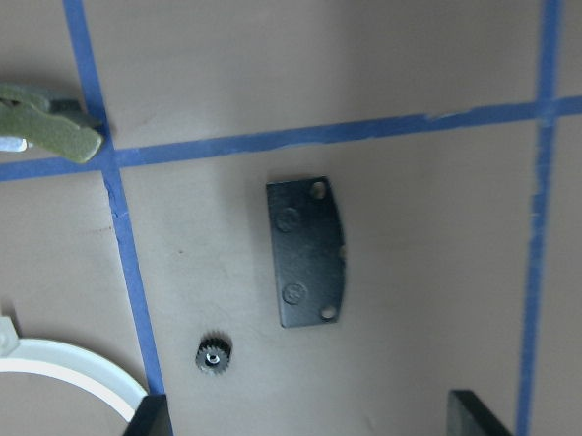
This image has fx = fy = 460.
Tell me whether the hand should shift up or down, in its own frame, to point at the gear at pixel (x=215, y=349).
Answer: Down.
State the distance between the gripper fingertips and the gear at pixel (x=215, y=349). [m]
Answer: 0.128 m.
